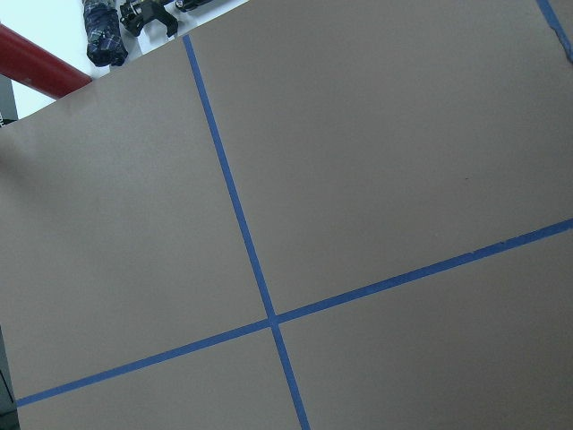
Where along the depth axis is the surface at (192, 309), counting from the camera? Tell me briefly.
The distance from the camera to the surface at (192, 309) is 51.7 centimetres.
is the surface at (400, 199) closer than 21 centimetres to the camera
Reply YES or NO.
NO.
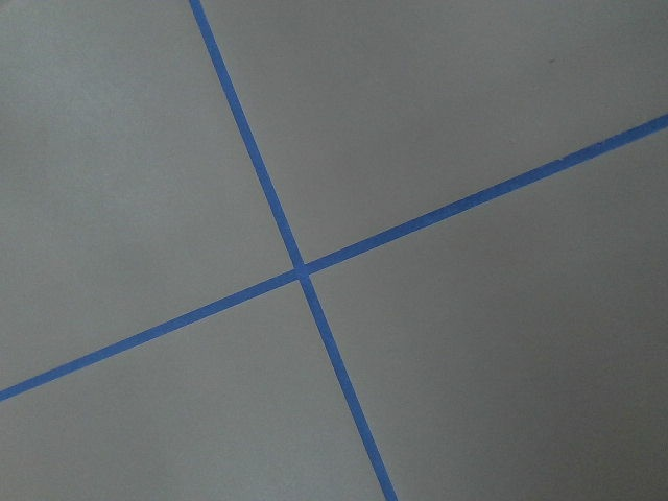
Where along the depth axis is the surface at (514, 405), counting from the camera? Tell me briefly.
The distance from the camera to the surface at (514, 405) is 39.7 centimetres.
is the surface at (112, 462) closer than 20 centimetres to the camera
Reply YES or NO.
NO.
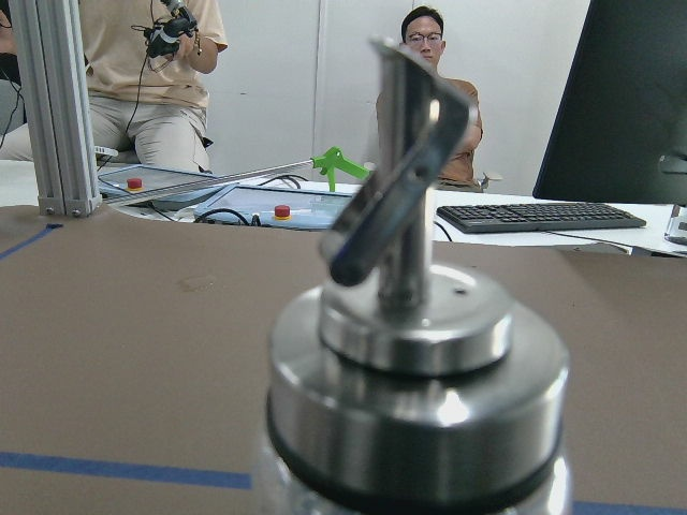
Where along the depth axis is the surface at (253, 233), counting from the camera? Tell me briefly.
The distance from the camera to the surface at (253, 233) is 61.6 centimetres.
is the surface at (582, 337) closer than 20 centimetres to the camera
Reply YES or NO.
NO.
